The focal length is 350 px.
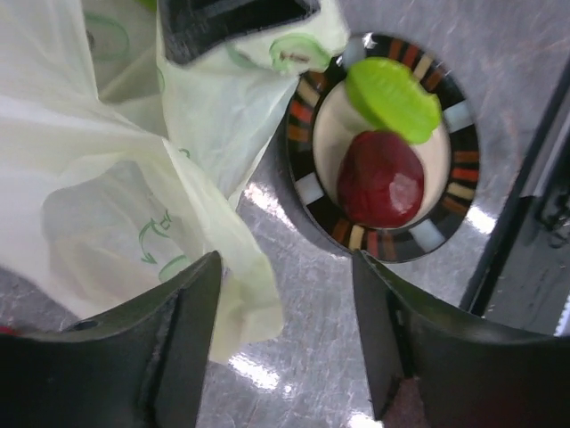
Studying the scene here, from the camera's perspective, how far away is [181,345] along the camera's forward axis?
0.305 feet

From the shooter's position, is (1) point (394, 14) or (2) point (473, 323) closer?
(2) point (473, 323)

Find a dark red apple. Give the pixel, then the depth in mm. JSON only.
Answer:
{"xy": [381, 178], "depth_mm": 277}

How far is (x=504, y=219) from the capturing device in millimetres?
423

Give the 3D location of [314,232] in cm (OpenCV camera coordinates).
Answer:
(2.4, 1.6, 33.6)

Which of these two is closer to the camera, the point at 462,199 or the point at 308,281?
the point at 308,281

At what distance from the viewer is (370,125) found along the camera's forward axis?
0.333 metres

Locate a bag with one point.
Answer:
[116,187]

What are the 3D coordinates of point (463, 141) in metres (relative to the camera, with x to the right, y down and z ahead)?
(0.186, -0.079, 0.371)

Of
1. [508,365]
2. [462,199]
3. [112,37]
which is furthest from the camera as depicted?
[462,199]

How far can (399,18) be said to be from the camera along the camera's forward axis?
37.5cm

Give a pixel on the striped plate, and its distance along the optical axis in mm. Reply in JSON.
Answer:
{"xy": [459, 160], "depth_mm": 371}

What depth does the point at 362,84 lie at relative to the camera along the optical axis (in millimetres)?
309

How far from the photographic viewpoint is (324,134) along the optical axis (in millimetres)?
328

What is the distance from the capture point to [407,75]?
0.316m

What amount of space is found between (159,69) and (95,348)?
0.724 feet

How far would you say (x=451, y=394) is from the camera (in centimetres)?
5.9

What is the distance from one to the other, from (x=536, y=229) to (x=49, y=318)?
52.1 centimetres

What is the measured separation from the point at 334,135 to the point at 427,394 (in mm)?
288

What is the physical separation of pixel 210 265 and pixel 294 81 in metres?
0.198
